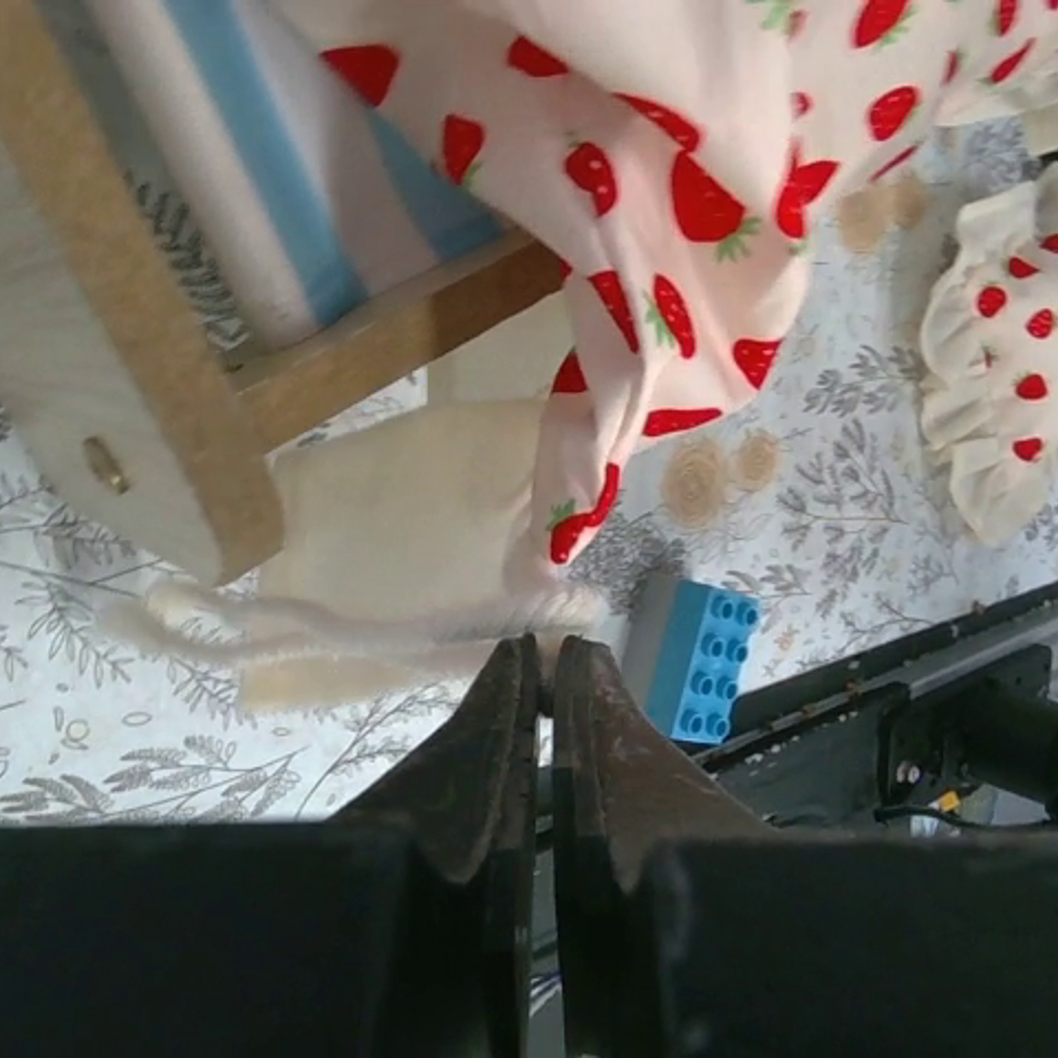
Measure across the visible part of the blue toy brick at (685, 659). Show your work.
Physical size ≈ 4.7 cm
Opposite edges: (630, 645), (738, 673)
Size in the image = √((738 − 630)² + (673 − 645)²) = 112 px
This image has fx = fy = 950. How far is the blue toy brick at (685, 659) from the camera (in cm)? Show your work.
Distance from the camera = focal length × physical size ÷ size in the image = 950 × 4.7 ÷ 112 = 39.9 cm
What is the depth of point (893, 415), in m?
0.513
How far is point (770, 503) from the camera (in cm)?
45.9
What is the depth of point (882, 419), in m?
0.508
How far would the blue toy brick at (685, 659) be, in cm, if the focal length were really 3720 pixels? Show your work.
Distance from the camera = focal length × physical size ÷ size in the image = 3720 × 4.7 ÷ 112 = 156.1 cm
